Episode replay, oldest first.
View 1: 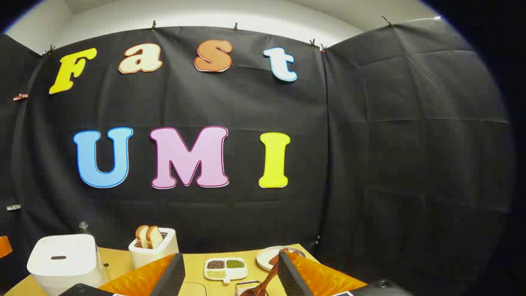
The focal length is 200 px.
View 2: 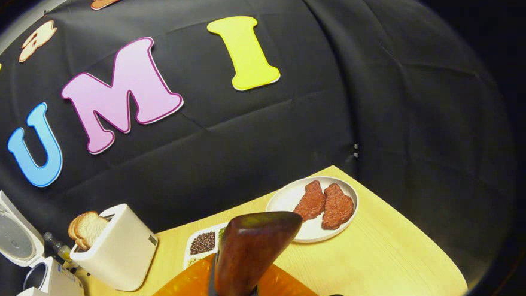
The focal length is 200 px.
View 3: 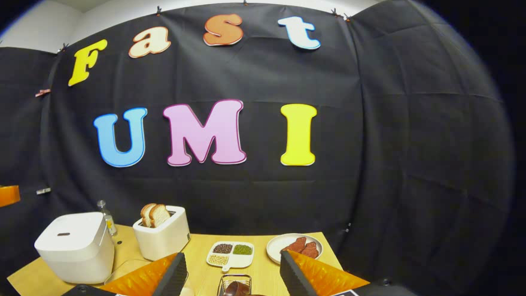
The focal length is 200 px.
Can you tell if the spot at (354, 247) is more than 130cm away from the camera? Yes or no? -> no
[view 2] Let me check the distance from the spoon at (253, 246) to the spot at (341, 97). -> 72.4cm
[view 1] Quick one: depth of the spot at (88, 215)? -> 56.6cm
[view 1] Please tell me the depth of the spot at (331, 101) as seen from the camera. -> 115.3cm
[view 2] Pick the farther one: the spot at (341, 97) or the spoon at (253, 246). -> the spot at (341, 97)
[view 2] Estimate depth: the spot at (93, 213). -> 27.3cm
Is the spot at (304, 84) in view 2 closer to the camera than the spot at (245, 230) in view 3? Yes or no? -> yes
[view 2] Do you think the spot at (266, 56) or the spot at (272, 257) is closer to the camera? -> the spot at (272, 257)
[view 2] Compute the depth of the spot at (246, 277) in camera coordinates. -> 6.3cm
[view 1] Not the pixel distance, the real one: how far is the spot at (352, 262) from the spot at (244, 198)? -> 71.4cm
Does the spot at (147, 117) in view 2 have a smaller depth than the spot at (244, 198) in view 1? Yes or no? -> yes
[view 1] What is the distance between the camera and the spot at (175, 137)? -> 78.4cm
